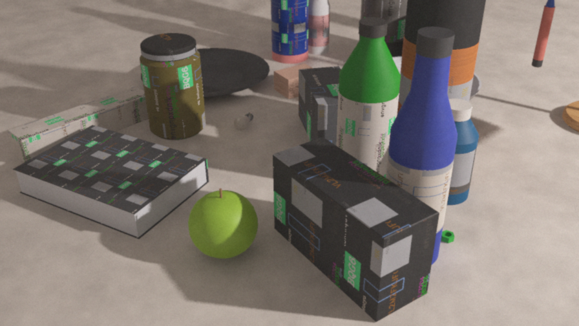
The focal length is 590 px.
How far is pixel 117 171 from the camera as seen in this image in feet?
2.216

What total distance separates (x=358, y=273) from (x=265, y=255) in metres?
0.118

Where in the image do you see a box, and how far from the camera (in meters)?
(354, 226), 0.501 meters

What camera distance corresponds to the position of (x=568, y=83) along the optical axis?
0.963 metres

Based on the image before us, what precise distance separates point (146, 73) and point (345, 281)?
395 millimetres

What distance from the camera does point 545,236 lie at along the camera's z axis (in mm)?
622

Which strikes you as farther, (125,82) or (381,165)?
(125,82)

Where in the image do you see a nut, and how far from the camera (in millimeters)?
(447, 237), 611 millimeters

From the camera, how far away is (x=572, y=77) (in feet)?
3.234

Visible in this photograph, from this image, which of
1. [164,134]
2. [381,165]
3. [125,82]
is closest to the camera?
[381,165]

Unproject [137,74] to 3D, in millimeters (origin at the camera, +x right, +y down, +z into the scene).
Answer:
(-262, -152, 1009)

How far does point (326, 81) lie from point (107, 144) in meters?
0.297

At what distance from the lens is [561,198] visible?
0.682 m

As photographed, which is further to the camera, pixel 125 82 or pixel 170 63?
pixel 125 82

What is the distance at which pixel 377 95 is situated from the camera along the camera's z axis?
627 mm

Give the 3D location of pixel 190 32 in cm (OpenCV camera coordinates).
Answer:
(-20.3, -26.6, 119.7)

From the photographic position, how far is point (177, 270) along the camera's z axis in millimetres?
580

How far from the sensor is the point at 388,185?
537 mm

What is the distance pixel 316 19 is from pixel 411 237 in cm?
64.5

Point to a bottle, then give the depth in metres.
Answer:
(368, 97), 0.628 metres
